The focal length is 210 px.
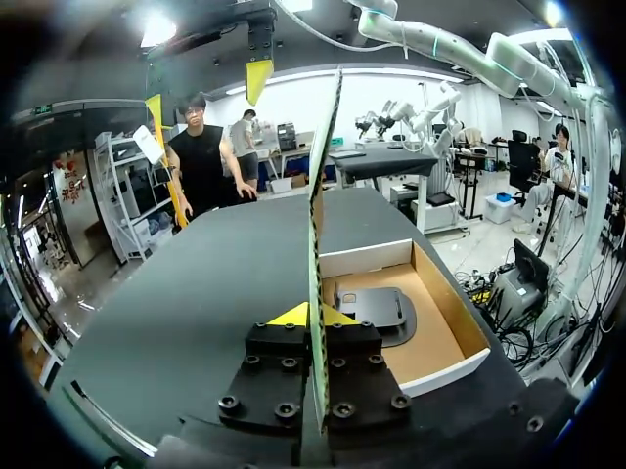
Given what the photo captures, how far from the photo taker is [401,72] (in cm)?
350.5

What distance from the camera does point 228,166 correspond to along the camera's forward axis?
144.7 centimetres

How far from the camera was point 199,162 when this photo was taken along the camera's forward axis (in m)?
1.300

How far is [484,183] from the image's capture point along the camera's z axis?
286.3cm

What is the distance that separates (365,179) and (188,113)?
51.68 inches

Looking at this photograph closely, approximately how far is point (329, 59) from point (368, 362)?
5039 mm

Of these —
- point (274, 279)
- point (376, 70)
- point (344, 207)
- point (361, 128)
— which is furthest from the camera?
point (376, 70)

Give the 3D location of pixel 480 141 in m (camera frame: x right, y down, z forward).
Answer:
(3.719, -1.992, 3.191)

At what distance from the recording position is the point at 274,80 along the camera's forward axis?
3704 mm

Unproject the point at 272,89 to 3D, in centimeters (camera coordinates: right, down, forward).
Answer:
(-97.1, -323.3, 388.6)

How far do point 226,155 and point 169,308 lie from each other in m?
1.421

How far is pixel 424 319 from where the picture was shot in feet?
0.597

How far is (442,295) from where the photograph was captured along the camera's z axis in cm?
17.9

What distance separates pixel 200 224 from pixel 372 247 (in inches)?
23.35

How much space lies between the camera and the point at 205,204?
1433 mm

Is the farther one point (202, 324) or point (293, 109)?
point (293, 109)

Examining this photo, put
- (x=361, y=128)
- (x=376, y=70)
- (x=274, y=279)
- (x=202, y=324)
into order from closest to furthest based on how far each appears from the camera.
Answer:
(x=202, y=324) < (x=274, y=279) < (x=361, y=128) < (x=376, y=70)

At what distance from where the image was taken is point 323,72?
363.9 cm

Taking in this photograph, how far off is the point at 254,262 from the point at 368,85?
5021 millimetres

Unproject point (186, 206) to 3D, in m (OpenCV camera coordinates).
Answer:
(-0.792, -0.144, 1.096)

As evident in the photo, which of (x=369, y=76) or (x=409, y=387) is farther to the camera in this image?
(x=369, y=76)

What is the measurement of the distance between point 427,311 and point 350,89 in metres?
4.983

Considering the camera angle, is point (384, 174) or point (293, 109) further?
point (293, 109)
